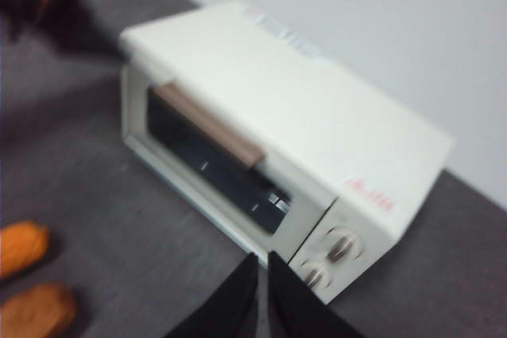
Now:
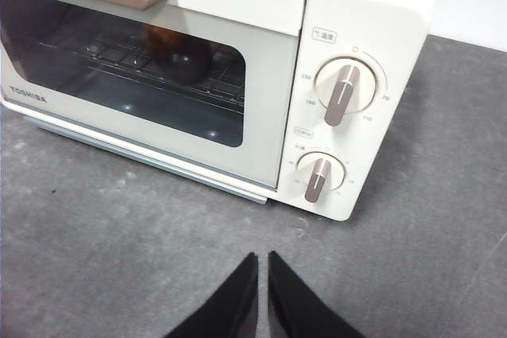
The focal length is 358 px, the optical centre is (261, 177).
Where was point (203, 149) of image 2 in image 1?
[246, 225]
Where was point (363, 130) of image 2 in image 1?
[347, 268]
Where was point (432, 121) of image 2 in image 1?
[416, 248]
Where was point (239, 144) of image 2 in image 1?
[270, 236]
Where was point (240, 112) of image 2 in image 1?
[279, 215]
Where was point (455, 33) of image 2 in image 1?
[468, 176]
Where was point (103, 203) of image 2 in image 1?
[168, 232]
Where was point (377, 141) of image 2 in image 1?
[353, 277]
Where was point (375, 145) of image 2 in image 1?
[351, 279]
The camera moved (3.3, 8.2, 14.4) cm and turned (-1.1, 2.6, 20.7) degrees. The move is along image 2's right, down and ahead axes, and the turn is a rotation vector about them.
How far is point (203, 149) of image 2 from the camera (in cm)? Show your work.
In image 1: (246, 225)
Lens distortion: small
With the camera's turn undone = (246, 225) rotated by (1.1, -2.6, -20.7) degrees = (247, 223)
Parallax in y = 223 - 149 = 74 px
Pixels from centre = 223 - 177 = 46 px
Depth = (focal length * move down - pixels from centre * move ahead) / parallax = (358 * 8.2 - 46 * 14.4) / 74 = (2935.6 - 662.4) / 74 = 2273.2 / 74 = 30.7 cm
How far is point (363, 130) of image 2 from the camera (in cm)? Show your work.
In image 1: (347, 268)
Lens distortion: small
With the camera's turn undone = (347, 268) rotated by (1.1, -2.6, -20.7) degrees = (355, 227)
Parallax in y = 227 - 130 = 97 px
Pixels from centre = 227 - 177 = 50 px
Depth = (focal length * move down - pixels from centre * move ahead) / parallax = (358 * 8.2 - 50 * 14.4) / 97 = (2935.6 - 720) / 97 = 2215.6 / 97 = 22.8 cm
